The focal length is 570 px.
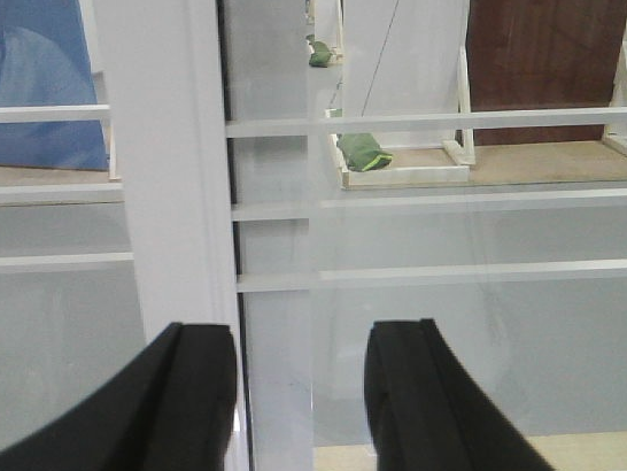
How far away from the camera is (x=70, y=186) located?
0.432 m

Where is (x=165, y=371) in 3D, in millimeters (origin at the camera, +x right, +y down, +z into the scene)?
(-25, 23, 98)

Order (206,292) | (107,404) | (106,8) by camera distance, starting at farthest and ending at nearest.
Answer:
1. (206,292)
2. (106,8)
3. (107,404)

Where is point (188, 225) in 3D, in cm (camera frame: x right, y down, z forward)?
(-9.5, -0.8, 43.2)

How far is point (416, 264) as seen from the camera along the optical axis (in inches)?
18.86

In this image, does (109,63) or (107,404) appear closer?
(107,404)

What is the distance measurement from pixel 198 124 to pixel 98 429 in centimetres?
33.2

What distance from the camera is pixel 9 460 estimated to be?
73 mm

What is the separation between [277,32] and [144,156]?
4.97 inches

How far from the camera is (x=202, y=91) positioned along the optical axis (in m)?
0.378

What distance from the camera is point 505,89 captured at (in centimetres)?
41.3

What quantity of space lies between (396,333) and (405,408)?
0.80 inches

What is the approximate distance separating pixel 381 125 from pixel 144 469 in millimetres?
365

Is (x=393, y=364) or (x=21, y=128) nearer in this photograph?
(x=393, y=364)

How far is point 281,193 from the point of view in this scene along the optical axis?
427 millimetres

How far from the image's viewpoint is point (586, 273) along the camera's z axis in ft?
1.491

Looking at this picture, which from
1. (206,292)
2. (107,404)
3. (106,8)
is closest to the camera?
(107,404)

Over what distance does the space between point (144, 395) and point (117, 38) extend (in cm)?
32.5

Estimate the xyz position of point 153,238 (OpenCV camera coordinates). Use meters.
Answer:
(-0.122, 0.002, 0.433)

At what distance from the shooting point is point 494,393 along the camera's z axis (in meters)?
0.513

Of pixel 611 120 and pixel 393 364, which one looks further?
pixel 611 120

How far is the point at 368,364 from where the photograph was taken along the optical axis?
120mm

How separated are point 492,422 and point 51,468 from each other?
61mm
